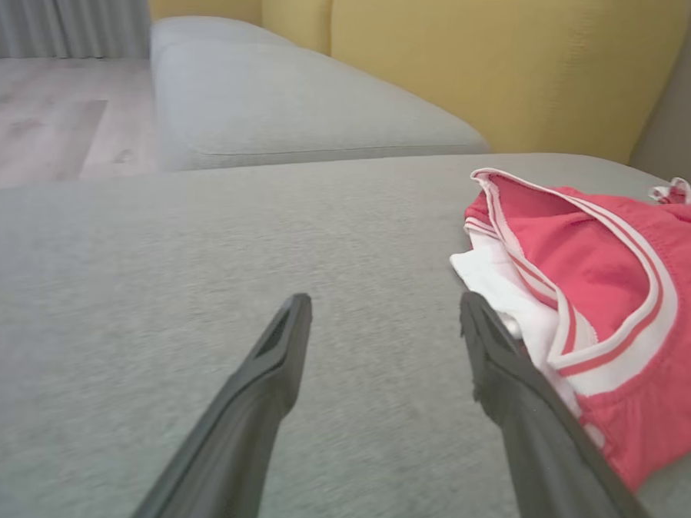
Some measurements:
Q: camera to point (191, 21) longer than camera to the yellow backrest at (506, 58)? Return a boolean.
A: True
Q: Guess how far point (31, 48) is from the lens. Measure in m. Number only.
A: 2.766
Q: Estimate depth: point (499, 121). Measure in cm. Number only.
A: 72.7
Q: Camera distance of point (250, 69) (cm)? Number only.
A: 88.4
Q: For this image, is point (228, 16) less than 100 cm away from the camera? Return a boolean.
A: False
